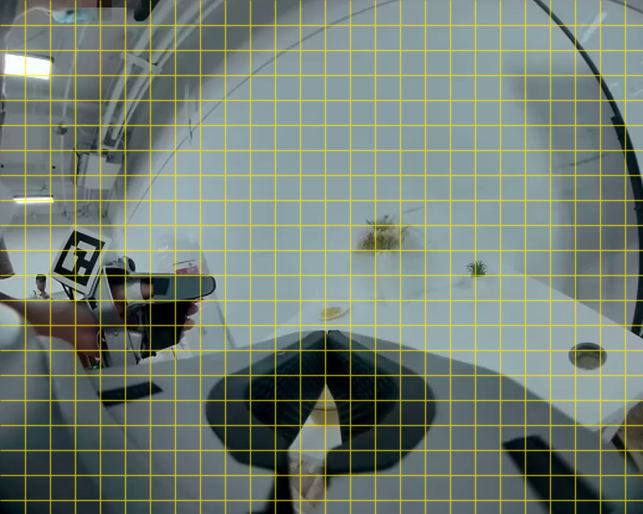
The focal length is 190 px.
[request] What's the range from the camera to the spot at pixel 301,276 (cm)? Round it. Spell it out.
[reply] ninety centimetres
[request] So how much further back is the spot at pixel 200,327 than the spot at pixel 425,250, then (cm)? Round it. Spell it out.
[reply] forty-three centimetres
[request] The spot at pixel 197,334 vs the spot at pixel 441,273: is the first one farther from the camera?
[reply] yes
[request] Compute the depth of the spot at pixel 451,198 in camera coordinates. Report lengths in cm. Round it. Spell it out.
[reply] fifty-eight centimetres
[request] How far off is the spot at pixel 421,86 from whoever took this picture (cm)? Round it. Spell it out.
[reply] fifty-three centimetres
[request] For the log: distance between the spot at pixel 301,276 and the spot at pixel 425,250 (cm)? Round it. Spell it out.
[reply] fifty-six centimetres
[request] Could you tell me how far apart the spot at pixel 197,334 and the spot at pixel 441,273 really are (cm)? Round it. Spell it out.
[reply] one hundred thirty-eight centimetres
